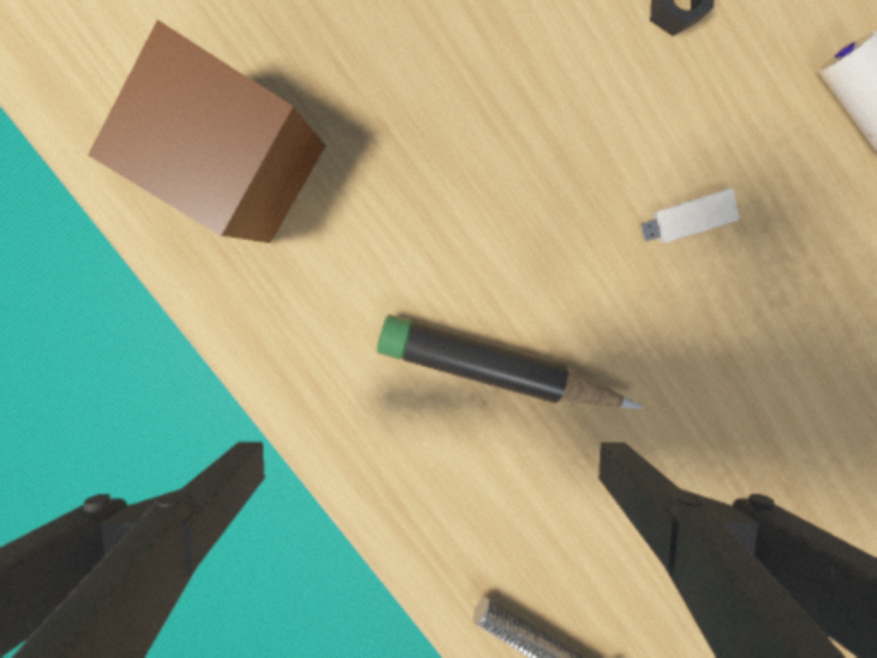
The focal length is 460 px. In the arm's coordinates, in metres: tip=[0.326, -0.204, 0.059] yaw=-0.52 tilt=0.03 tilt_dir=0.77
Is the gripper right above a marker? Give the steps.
Marker: pixel (490, 364)
Spot straight below the gripper: (431, 398)
Error right in the picture ≈ 0.023 m
Error up in the picture ≈ 0.019 m
Picture right, in the arm's axes = (cos(yaw), sin(yaw)) = (cos(-0.52), sin(-0.52)) = (0.868, -0.497)
Picture up, in the arm's axes = (-sin(yaw), cos(yaw)) = (0.497, 0.868)
Move = error right · picture right + error up · picture up = 0.023 · (0.868, -0.497) + 0.019 · (0.497, 0.868) = (0.029, 0.005) m
Target = tip + move = (0.326, -0.204) + (0.029, 0.005) = (0.355, -0.199) m
Distance to move = √(0.029² + 0.005²) = 0.029 m
Lined up (within 0.02 m)? 0.029 ≥ 0.02, so no
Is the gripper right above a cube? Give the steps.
Cube: pixel (208, 139)
Spot straight below the gripper: (431, 398)
Error right in the picture ≈ -0.068 m
Error up in the picture ≈ 0.093 m
Picture right, in the arm's axes = (cos(yaw), sin(yaw)) = (cos(-0.52), sin(-0.52)) = (0.868, -0.497)
Picture up, in the arm's axes = (-sin(yaw), cos(yaw)) = (0.497, 0.868)
Move = error right · picture right + error up · picture up = -0.068 · (0.868, -0.497) + 0.093 · (0.497, 0.868) = (-0.013, 0.115) m
Target = tip + move = (0.326, -0.204) + (-0.013, 0.115) = (0.313, -0.089) m
Distance to move = √((-0.013)² + 0.115²) = 0.116 m
Lined up (within 0.02 m)? 0.116 ≥ 0.02, so no
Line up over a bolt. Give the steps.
Bolt: pixel (518, 633)
Spot straight below the gripper: (431, 398)
Error right in the picture ≈ 0.037 m
Error up in the picture ≈ -0.100 m
Picture right, in the arm's axes = (cos(yaw), sin(yaw)) = (cos(-0.52), sin(-0.52)) = (0.868, -0.497)
Picture up, in the arm's axes = (-sin(yaw), cos(yaw)) = (0.497, 0.868)
Move = error right · picture right + error up · picture up = 0.037 · (0.868, -0.497) + (-0.100) · (0.497, 0.868) = (-0.018, -0.105) m
Target = tip + move = (0.326, -0.204) + (-0.018, -0.105) = (0.308, -0.309) m
Distance to move = √((-0.018)² + (-0.105)²) = 0.107 m
Lined up before moving (within 0.02 m)? 0.107 ≥ 0.02, so no
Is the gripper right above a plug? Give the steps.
Plug: pixel (691, 218)
Spot straight below the gripper: (431, 398)
Error right in the picture ≈ 0.103 m
Error up in the picture ≈ 0.075 m
Picture right, in the arm's axes = (cos(yaw), sin(yaw)) = (cos(-0.52), sin(-0.52)) = (0.868, -0.497)
Picture up, in the arm's axes = (-sin(yaw), cos(yaw)) = (0.497, 0.868)
Move = error right · picture right + error up · picture up = 0.103 · (0.868, -0.497) + 0.075 · (0.497, 0.868) = (0.127, 0.014) m
Target = tip + move = (0.326, -0.204) + (0.127, 0.014) = (0.453, -0.190) m
Distance to move = √(0.127² + 0.014²) = 0.128 m
Lined up (within 0.02 m)? 0.128 ≥ 0.02, so no
